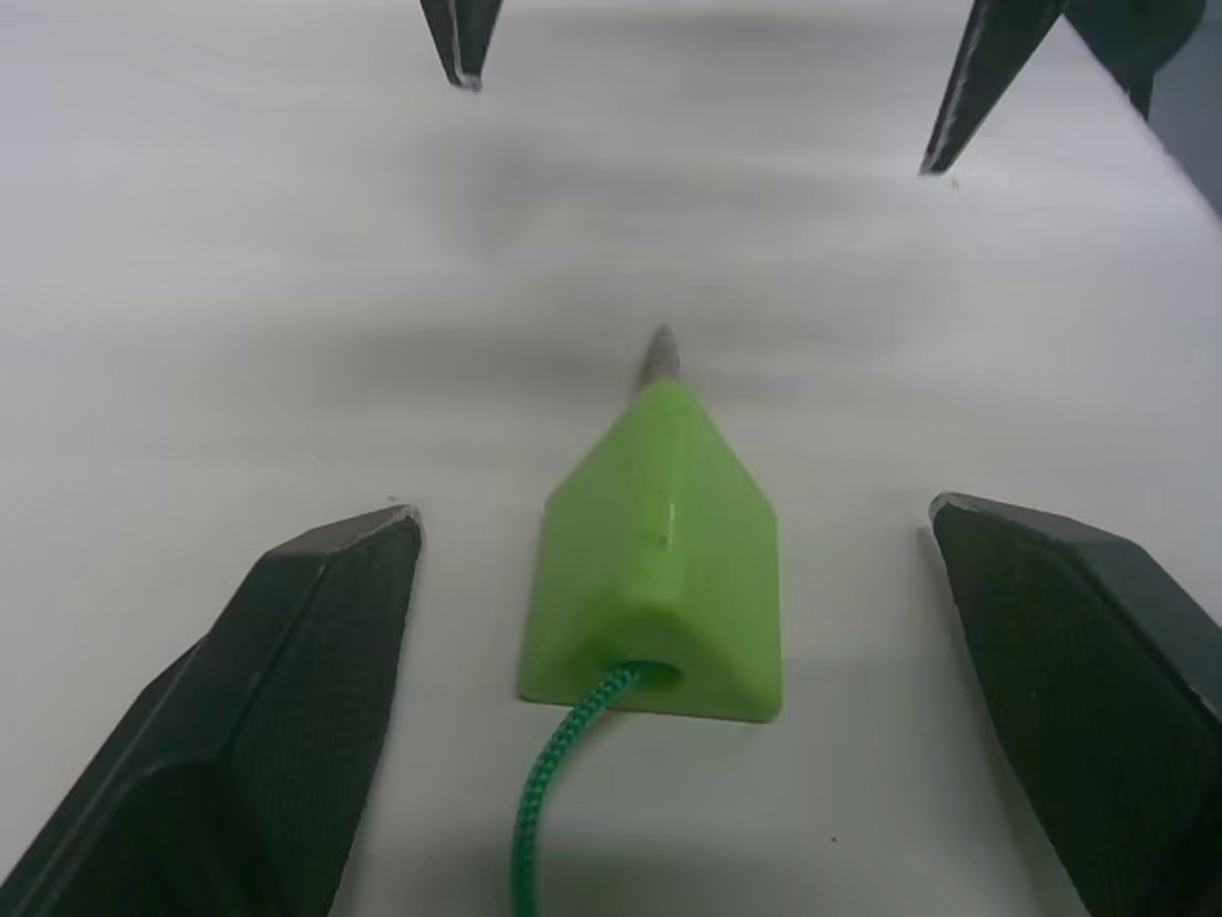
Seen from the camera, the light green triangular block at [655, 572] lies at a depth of 7 cm.
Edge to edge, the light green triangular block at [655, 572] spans 3 cm.
